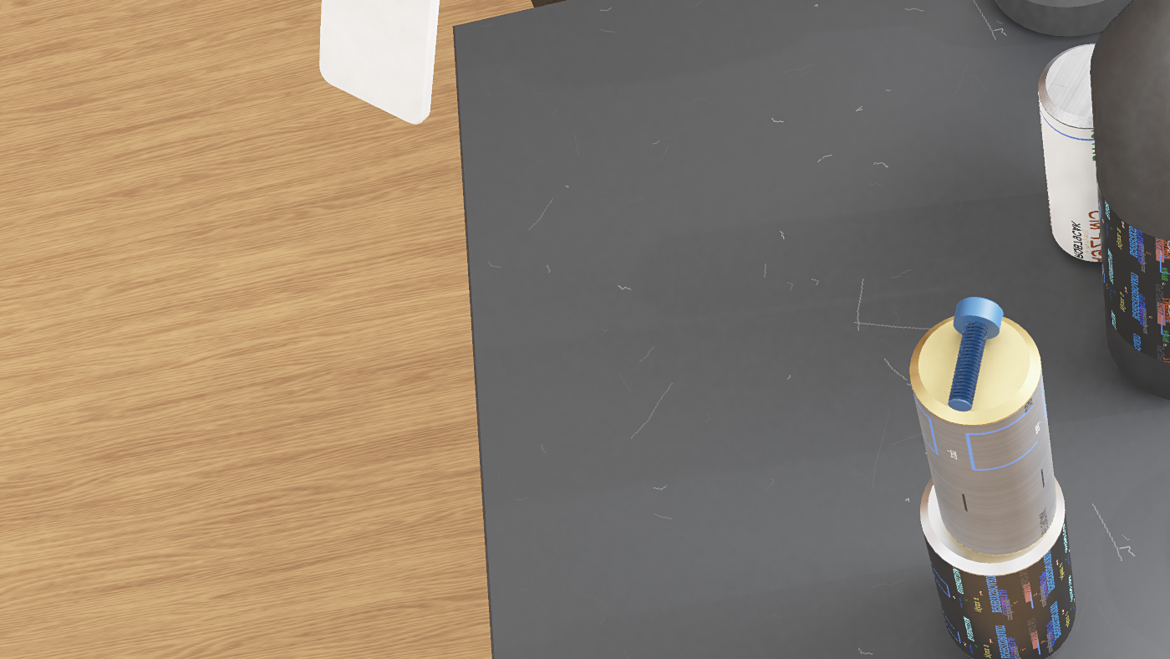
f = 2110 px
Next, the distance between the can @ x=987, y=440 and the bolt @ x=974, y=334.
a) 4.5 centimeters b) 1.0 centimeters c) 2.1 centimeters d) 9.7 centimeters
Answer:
a) 4.5 centimeters
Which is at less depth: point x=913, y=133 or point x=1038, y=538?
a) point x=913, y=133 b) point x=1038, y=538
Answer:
b) point x=1038, y=538
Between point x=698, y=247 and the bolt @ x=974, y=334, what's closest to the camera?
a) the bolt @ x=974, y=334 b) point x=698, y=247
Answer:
a) the bolt @ x=974, y=334
